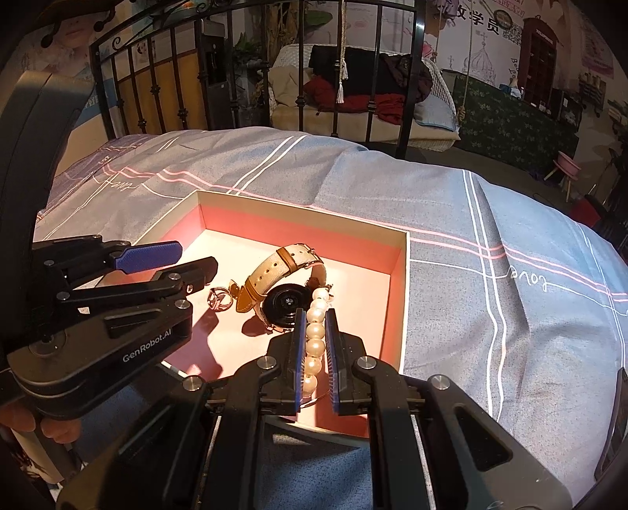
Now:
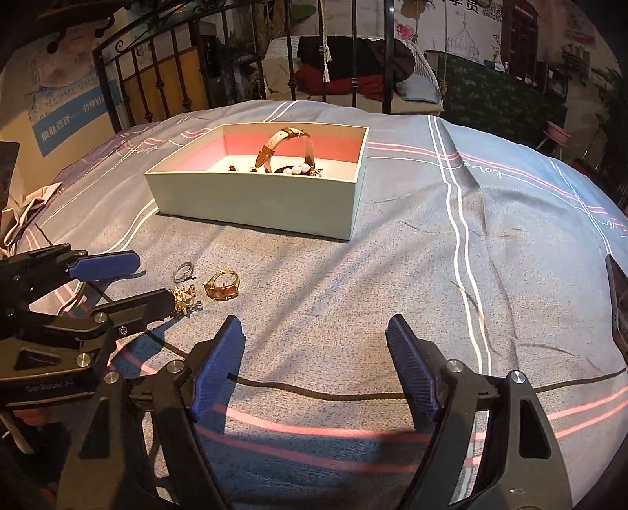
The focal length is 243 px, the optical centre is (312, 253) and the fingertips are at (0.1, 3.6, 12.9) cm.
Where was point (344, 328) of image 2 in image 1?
out of view
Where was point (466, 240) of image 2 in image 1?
[498, 415]
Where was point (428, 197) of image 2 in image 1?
[472, 360]
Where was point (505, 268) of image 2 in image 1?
[525, 442]
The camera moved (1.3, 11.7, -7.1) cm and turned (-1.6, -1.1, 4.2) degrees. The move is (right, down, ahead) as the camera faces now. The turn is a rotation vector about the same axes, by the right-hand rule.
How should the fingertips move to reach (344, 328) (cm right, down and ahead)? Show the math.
Match in image 1: out of view, so can't triangulate
Depth ≈ 12.4 cm
Right of the camera ≈ 1.7 cm
Down from the camera ≈ 4.0 cm
Offset = (right, down, depth) − fingertips = (1.7, 4.0, 12.4) − (0.1, 3.6, 12.9) = (1.6, 0.4, -0.5) cm
If I closed now, would that point be between the fingertips? yes
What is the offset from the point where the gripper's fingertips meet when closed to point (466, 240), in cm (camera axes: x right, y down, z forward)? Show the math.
Match in image 1: (498, 415)
Lens distortion: too large to triangulate
Depth ≈ 17.3 cm
Right of the camera ≈ 12.8 cm
Down from the camera ≈ -1.1 cm
Offset = (right, down, depth) − fingertips = (12.8, -1.1, 17.3) − (0.1, 3.6, 12.9) = (12.7, -4.7, 4.4) cm
If I closed now, would that point be between the fingertips? no
